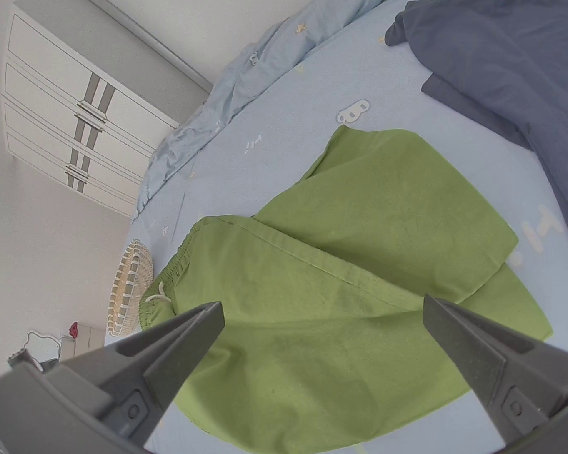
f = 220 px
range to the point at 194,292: 28 cm
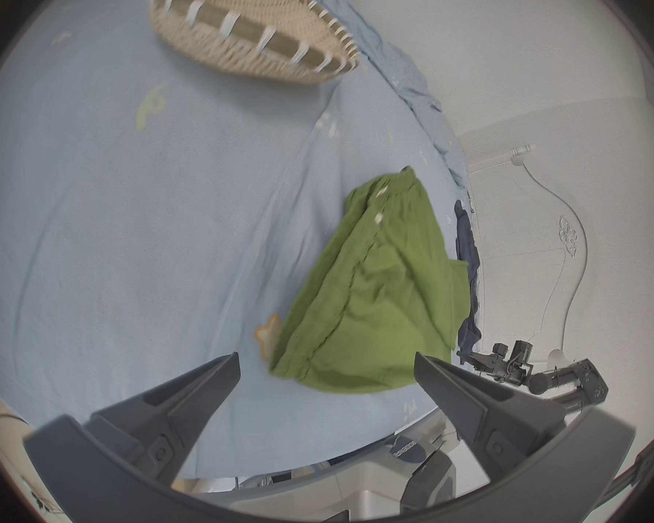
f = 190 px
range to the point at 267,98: 17 cm
